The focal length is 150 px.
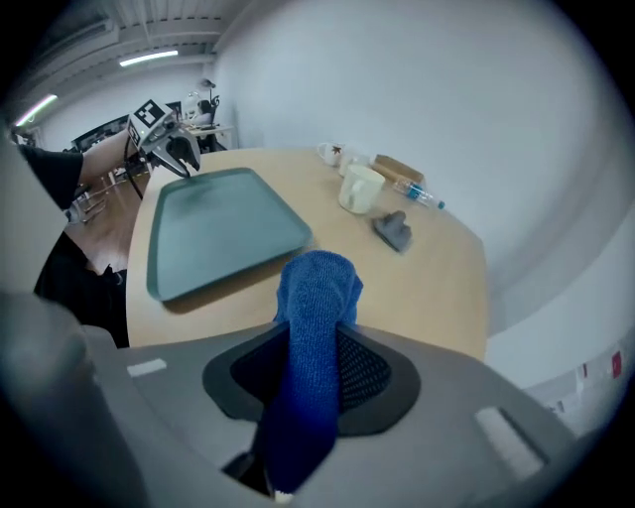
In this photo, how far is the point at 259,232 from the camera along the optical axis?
0.227m

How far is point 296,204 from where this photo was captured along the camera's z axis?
301 millimetres

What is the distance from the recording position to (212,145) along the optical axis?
1257mm

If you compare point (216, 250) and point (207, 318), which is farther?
point (216, 250)

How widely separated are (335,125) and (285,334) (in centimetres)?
115.8

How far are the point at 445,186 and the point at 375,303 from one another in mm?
722

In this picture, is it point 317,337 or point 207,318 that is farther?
point 207,318

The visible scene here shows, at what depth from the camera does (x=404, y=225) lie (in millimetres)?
294

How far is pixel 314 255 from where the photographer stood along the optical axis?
0.119m

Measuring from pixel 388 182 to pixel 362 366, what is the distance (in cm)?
66.0

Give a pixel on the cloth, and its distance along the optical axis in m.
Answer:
[318, 297], 0.103 m

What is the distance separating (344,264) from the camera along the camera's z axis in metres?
0.121

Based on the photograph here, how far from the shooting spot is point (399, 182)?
51.5cm

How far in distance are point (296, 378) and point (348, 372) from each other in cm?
3.2

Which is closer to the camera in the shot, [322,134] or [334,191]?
[334,191]

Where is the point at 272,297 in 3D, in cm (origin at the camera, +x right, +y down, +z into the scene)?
(-5.0, 5.4, 16.2)

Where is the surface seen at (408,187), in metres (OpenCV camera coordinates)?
(0.338, -0.231, 0.477)

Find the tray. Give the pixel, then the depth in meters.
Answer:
(214, 229), 0.212 meters

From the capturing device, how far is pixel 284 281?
0.407 ft
